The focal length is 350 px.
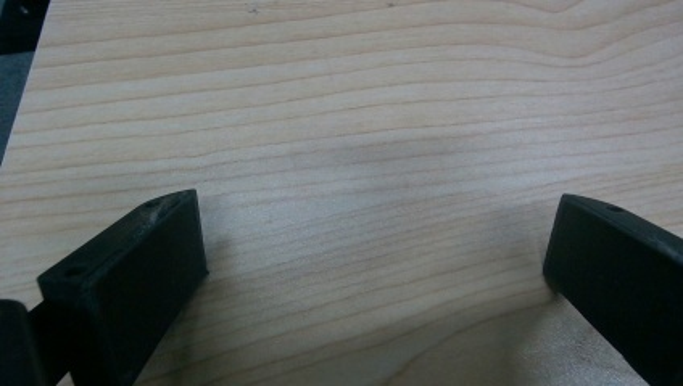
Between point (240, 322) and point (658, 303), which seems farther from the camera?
point (240, 322)

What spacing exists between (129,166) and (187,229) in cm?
4.9

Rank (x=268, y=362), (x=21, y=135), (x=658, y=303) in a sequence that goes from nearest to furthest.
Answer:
(x=658, y=303)
(x=268, y=362)
(x=21, y=135)

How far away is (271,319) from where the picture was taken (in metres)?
0.09

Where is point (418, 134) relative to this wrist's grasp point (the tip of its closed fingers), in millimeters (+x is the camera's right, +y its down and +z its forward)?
(16, -27, 2)

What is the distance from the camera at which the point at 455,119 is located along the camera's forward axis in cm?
11.8

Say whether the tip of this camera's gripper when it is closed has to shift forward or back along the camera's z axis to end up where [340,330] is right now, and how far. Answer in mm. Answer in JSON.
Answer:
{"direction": "back", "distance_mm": 23}

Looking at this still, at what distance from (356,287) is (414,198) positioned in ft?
0.10

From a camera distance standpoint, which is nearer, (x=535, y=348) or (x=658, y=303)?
(x=658, y=303)

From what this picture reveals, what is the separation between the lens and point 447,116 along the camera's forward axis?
118mm

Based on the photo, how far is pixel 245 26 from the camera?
137mm

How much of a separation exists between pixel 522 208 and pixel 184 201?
9.3 cm

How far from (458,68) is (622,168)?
0.06 meters

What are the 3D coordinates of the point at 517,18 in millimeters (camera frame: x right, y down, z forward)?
(70, -70, 138)

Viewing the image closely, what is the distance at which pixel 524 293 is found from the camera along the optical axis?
3.70 inches

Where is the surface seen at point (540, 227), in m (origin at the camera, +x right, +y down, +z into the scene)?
(0.058, 0.010, 0.102)

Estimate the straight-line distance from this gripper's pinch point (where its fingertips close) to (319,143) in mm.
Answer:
29

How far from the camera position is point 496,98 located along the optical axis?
0.12 m

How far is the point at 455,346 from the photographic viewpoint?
8.9 cm

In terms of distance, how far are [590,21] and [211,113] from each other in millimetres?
149

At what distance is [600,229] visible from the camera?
0.230 feet

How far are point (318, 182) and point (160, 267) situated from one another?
5.2 centimetres

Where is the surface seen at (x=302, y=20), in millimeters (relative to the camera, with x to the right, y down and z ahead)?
(-16, -69, 138)

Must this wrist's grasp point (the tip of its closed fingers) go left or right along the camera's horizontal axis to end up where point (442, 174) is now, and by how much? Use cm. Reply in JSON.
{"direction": "right", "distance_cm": 2.2}

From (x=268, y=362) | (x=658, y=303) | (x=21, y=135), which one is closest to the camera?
(x=658, y=303)

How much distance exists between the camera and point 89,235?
10.2cm
